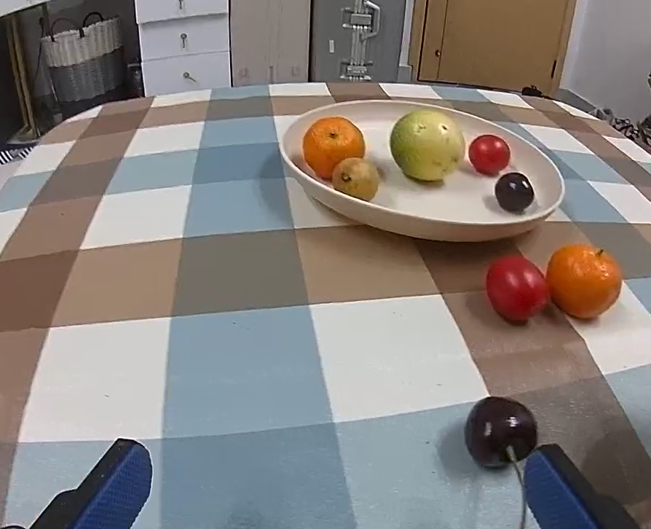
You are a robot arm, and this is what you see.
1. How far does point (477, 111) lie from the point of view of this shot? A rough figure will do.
around 21 inches
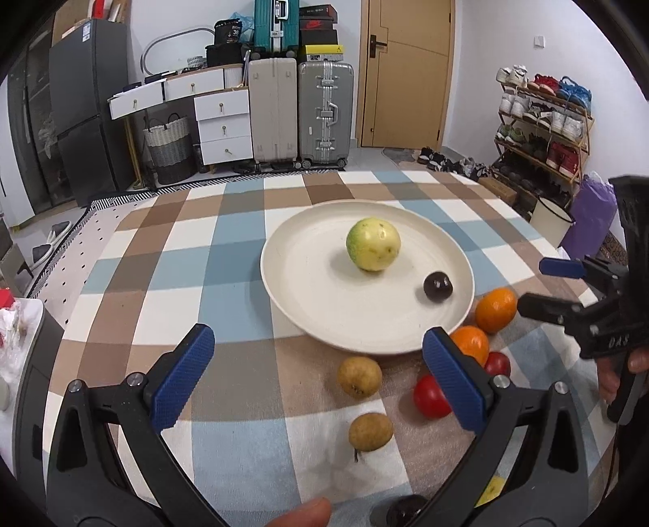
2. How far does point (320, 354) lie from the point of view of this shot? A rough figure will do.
around 8 inches
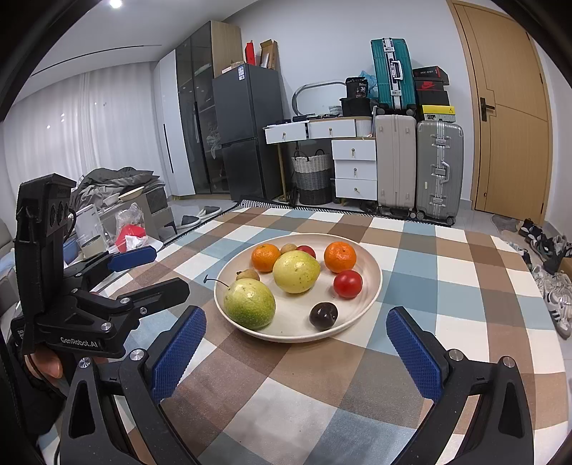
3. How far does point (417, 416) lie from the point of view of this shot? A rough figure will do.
around 4 inches
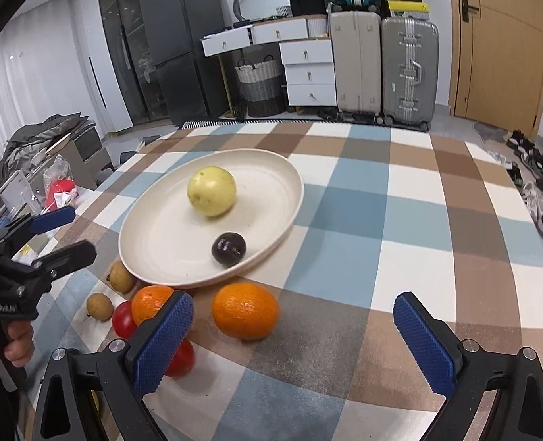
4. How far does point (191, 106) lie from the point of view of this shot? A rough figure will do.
around 77 inches
